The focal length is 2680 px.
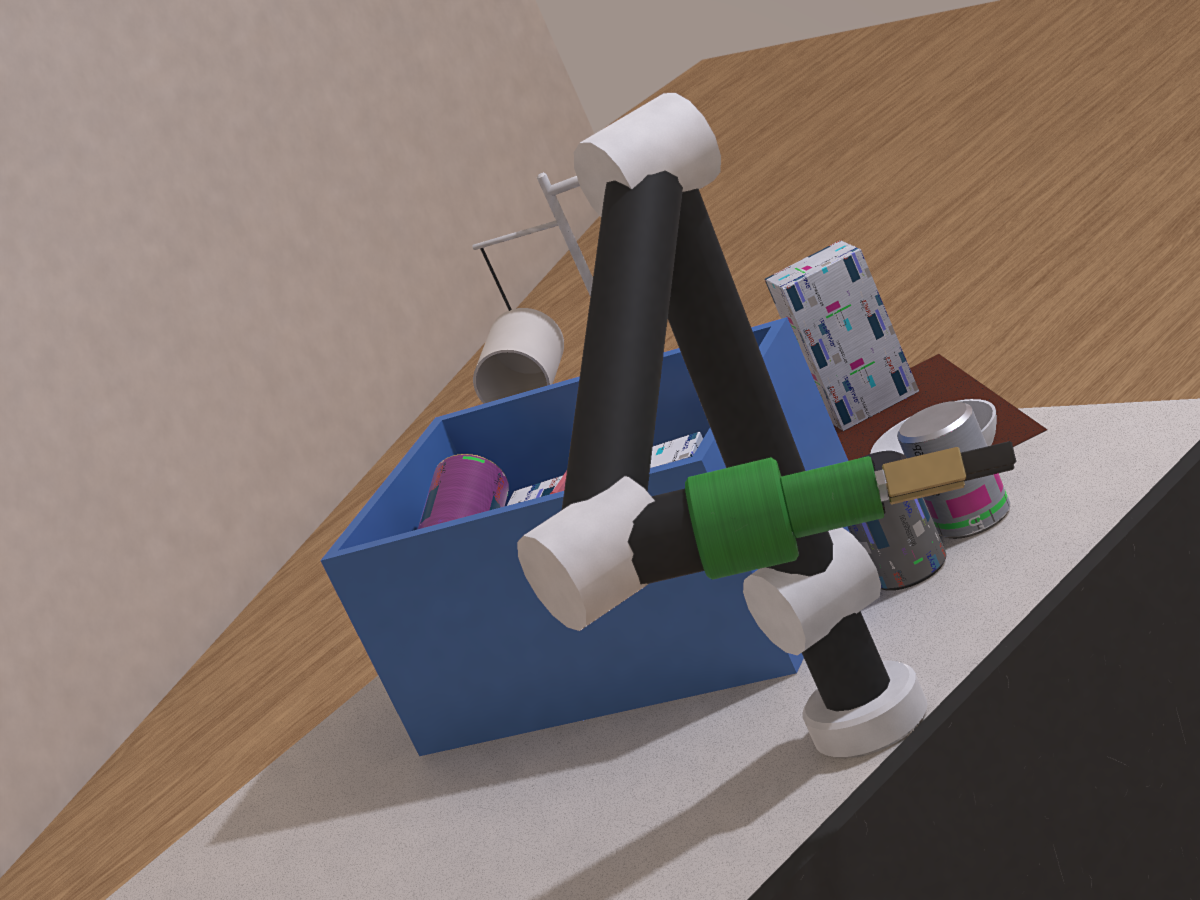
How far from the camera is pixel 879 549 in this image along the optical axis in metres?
2.433

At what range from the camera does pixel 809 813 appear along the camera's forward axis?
2.144 m

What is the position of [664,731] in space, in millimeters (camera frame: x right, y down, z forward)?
(57, 250, 2388)

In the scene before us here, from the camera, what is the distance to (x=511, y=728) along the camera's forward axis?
2507 mm

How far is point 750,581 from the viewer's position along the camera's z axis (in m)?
2.176

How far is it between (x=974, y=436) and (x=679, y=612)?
0.325m

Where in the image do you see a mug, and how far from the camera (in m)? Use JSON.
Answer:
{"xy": [518, 355], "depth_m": 2.918}

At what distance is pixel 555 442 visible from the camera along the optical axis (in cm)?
269.1

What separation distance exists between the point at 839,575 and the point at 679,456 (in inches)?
15.68

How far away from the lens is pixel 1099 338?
5.272 m

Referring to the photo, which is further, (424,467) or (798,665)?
(424,467)

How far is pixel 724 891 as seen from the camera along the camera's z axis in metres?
2.088

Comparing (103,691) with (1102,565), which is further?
(103,691)

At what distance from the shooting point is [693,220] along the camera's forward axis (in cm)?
203.3

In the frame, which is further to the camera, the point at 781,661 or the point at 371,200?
the point at 371,200

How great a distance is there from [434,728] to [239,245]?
3788 mm

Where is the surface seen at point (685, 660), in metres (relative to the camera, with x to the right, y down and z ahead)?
(0.077, 0.189, 2.411)

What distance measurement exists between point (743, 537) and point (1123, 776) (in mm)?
470
